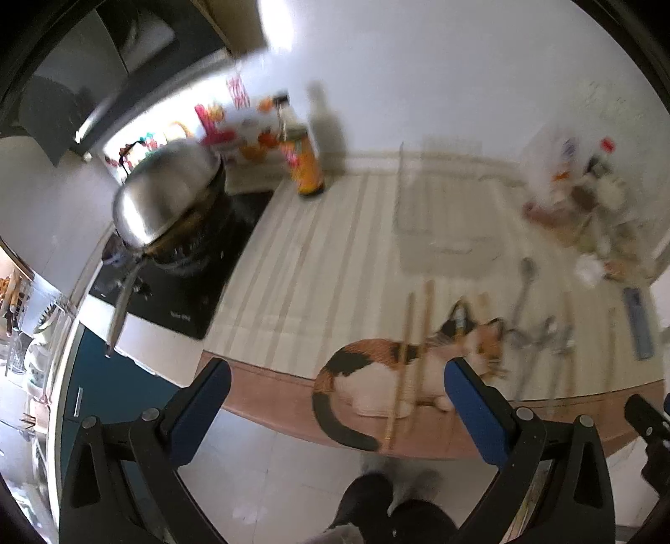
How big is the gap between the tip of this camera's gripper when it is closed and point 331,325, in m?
0.250

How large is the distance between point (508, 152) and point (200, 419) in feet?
2.081

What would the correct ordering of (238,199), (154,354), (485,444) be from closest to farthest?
1. (485,444)
2. (154,354)
3. (238,199)

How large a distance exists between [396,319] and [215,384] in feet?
0.999

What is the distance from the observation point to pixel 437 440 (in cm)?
26.4

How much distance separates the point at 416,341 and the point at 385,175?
1.260 ft

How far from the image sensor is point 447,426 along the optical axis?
0.271m

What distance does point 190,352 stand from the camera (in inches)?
15.53

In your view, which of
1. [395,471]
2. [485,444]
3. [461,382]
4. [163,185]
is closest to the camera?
[485,444]

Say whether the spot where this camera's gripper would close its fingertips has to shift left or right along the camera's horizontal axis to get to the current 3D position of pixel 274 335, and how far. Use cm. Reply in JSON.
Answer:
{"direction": "left", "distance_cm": 10.1}

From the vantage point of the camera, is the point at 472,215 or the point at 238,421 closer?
the point at 472,215

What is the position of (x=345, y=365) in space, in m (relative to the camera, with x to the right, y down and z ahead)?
(0.009, 0.112, 0.342)

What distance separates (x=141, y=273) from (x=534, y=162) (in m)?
0.951

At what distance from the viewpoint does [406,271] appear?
0.403 m

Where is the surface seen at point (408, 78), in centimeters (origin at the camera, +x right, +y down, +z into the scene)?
(12.7, -37.7, 34.4)

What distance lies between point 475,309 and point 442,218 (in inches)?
7.52

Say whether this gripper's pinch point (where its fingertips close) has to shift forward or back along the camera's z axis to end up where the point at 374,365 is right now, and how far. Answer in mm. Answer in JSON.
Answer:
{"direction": "forward", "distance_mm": 204}

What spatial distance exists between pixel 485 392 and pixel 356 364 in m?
0.273

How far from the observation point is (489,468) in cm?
72.0

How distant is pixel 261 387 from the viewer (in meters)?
0.344

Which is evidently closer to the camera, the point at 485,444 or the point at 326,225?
the point at 485,444

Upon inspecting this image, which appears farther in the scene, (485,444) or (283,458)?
(283,458)

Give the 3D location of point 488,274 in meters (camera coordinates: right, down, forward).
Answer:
(0.245, -0.016, 0.368)

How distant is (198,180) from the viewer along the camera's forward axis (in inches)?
15.33

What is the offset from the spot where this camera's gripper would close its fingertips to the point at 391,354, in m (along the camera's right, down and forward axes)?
(0.072, 0.061, 0.208)

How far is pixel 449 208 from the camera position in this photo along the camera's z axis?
17.92 inches

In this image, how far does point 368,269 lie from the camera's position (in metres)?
0.418
